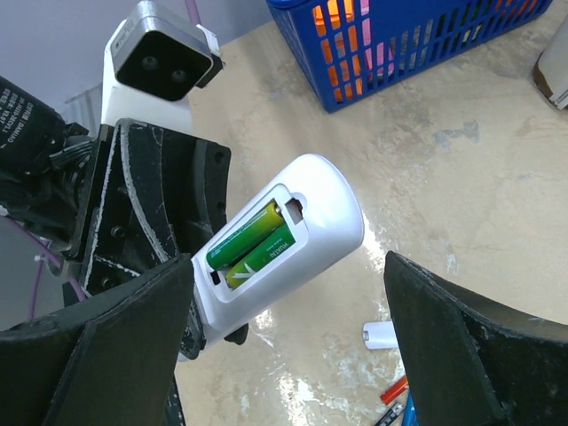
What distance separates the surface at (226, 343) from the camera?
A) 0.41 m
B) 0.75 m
A) 0.41 m
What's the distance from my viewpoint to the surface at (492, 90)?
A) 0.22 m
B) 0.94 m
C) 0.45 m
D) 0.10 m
C) 0.45 m
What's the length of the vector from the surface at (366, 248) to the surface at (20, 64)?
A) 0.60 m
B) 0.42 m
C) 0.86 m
A) 0.60 m
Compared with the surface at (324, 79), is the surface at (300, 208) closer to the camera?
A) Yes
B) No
A) Yes
